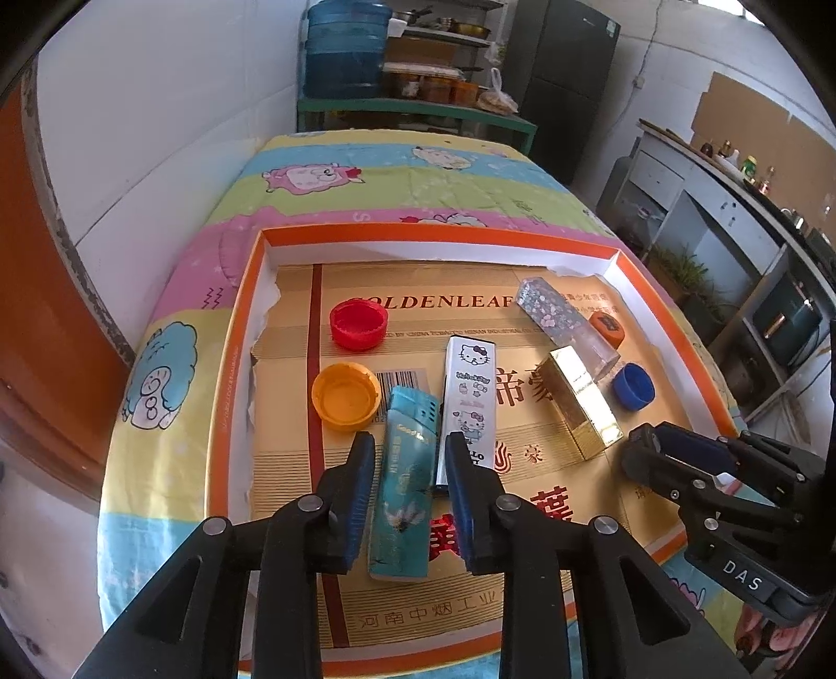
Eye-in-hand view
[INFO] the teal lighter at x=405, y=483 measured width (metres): 0.020
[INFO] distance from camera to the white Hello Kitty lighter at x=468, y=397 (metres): 0.145
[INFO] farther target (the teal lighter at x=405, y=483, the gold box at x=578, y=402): gold box
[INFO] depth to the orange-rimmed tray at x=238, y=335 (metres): 0.138
